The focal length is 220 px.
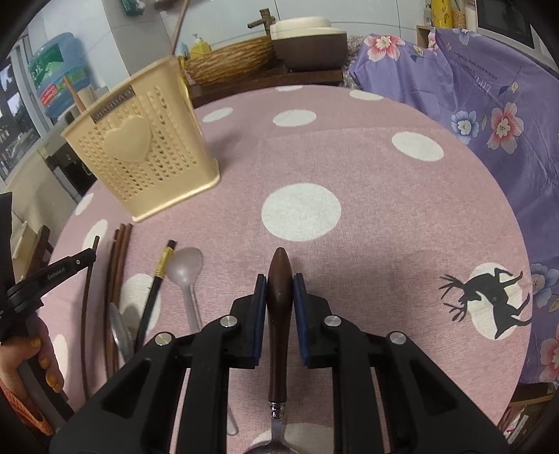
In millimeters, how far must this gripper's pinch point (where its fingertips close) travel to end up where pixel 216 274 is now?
65

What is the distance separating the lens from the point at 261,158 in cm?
25.6

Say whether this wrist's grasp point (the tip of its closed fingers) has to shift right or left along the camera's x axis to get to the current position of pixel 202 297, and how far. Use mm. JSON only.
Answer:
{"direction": "left", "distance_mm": 62}

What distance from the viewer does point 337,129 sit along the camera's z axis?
0.881 ft

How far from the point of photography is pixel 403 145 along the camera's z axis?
22.3cm

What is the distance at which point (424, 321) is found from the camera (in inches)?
4.29

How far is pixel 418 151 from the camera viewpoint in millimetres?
212

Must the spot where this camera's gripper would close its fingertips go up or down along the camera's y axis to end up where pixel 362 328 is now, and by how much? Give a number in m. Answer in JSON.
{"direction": "down", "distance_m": 0.029}

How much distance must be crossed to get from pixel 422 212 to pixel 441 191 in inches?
1.66

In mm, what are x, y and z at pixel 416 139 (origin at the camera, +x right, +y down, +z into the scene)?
(184, -116, 227)

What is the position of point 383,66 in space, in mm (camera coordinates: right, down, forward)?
(306, -469, 444)

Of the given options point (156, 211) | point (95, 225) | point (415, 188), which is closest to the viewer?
point (415, 188)

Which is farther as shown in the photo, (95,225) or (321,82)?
(321,82)

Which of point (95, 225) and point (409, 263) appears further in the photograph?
point (95, 225)

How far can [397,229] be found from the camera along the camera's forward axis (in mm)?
157

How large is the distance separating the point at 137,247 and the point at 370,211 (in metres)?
0.249

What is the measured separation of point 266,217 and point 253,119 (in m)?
0.234

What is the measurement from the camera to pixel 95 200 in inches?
12.90

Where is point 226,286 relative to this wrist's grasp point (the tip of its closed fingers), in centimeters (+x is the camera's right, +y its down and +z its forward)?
(-4.2, 1.1, 3.0)

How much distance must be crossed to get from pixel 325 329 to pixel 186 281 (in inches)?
5.44

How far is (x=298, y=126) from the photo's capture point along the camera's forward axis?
29.4cm

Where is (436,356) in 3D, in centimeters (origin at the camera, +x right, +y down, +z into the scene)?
(10.2, 8.5, 9.1)

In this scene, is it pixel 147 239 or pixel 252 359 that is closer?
pixel 252 359

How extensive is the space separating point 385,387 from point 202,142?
0.244 meters

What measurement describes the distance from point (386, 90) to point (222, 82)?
0.555m

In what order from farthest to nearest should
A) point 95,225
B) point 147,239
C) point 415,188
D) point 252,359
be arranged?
1. point 95,225
2. point 147,239
3. point 415,188
4. point 252,359

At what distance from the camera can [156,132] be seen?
0.559 ft
